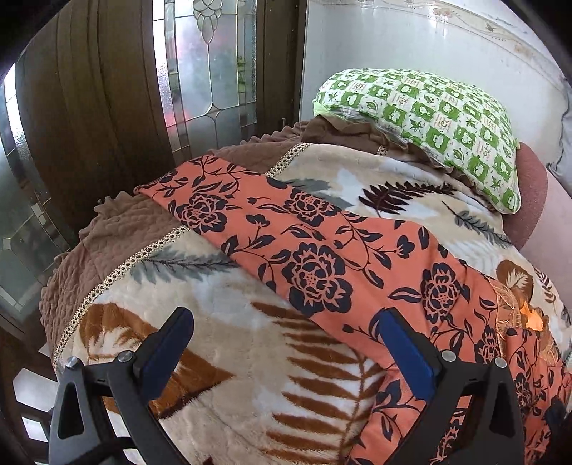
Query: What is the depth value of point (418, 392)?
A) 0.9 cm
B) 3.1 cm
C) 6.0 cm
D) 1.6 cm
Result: C)
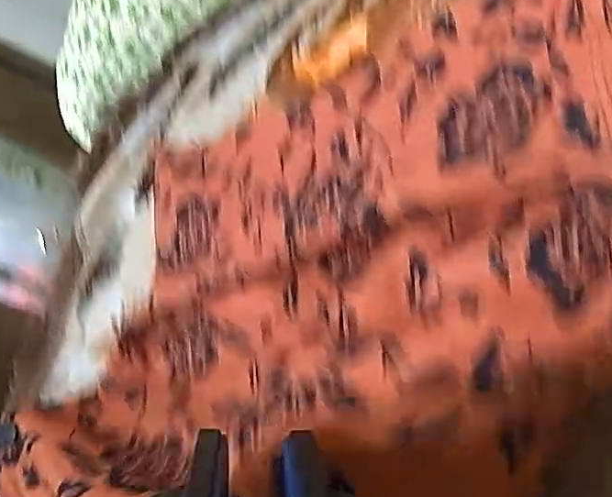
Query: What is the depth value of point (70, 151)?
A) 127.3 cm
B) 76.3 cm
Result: A)
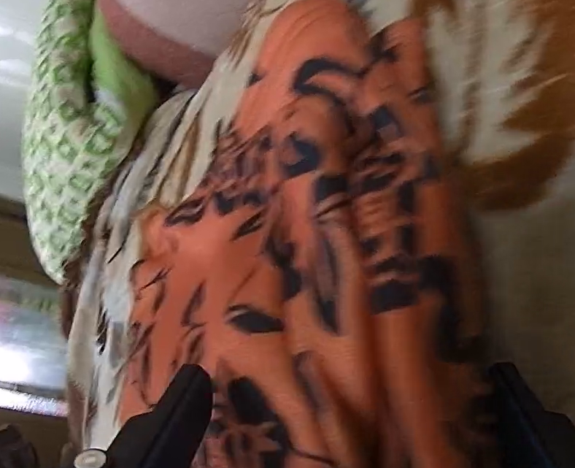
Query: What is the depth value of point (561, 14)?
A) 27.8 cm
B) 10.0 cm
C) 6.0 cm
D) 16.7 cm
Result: B)
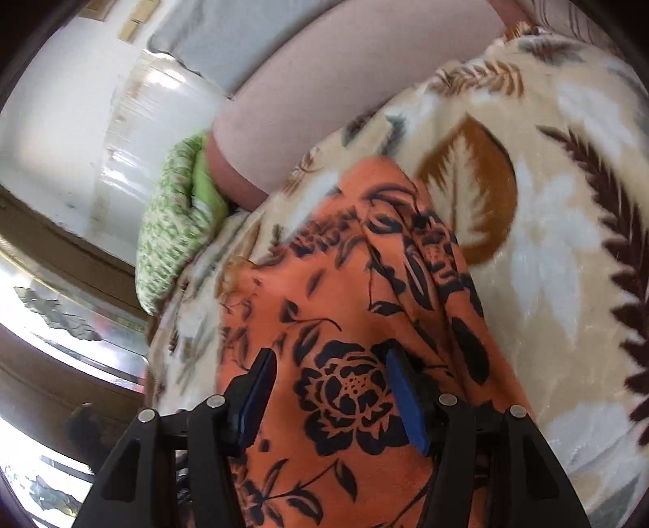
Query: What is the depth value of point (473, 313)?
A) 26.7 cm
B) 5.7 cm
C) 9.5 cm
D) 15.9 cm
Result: C)
